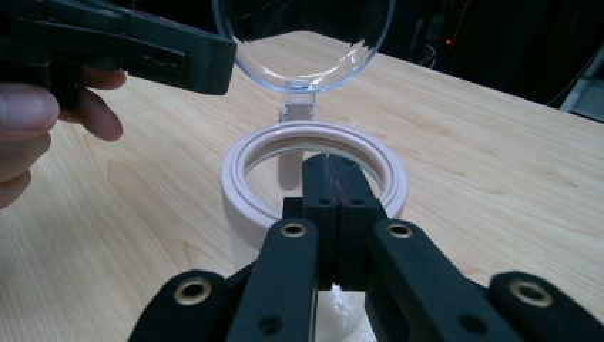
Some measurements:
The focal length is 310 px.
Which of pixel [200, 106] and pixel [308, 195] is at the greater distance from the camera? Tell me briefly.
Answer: That's pixel [200, 106].
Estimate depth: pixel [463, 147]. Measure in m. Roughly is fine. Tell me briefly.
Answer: Its depth is about 0.32 m.
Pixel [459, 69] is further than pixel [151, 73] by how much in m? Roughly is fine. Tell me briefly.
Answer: Pixel [459, 69] is 1.43 m farther back.
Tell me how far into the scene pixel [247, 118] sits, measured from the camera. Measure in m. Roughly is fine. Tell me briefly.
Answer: The depth is 0.34 m.
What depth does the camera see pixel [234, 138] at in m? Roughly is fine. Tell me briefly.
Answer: It's 0.31 m away.
